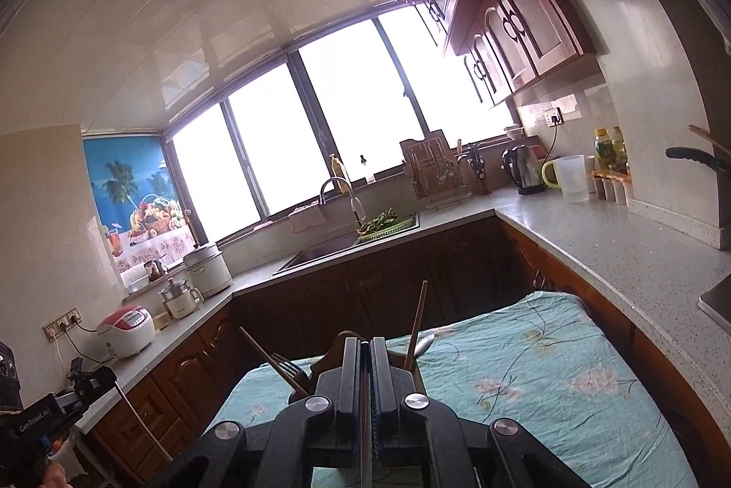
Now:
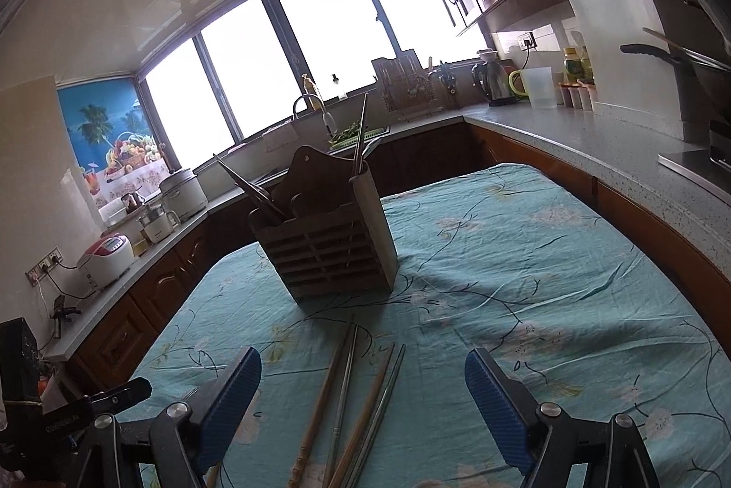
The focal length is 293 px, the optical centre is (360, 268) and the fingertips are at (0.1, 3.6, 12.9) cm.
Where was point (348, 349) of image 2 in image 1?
out of view
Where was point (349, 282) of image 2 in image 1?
[388, 455]
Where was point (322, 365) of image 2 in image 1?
out of view
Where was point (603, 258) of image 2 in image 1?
[629, 440]
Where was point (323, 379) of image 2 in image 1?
out of view
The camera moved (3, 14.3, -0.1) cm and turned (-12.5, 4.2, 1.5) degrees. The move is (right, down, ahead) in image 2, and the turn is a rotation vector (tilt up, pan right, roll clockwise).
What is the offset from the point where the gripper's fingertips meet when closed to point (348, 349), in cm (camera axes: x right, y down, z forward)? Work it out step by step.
In image 1: out of view, so can't triangulate
Estimated depth ~ 26.8 cm
Right of the camera ~ -1.2 cm
Down from the camera ~ 7.6 cm
Offset = (right, down, depth) - fingertips = (-1.2, 7.6, 26.8) - (0.1, 3.6, 12.9) = (-1.3, 4.0, 13.9) cm
Between the fingers? no
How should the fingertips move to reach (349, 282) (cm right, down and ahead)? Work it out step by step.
In image 1: (388, 455)
Lens distortion: too large to triangulate
Estimated depth ~ 32.8 cm
Right of the camera = (x - centre x) * depth / focal length = (349 - 360) * 32.8 / 293 = -1.2 cm
Down from the camera = (y - centre y) * depth / focal length = (282 - 268) * 32.8 / 293 = 1.6 cm
Offset = (right, down, depth) - fingertips = (-1.2, 1.6, 32.8) - (0.1, 3.6, 12.9) = (-1.3, -2.0, 19.9) cm
Between the fingers? no
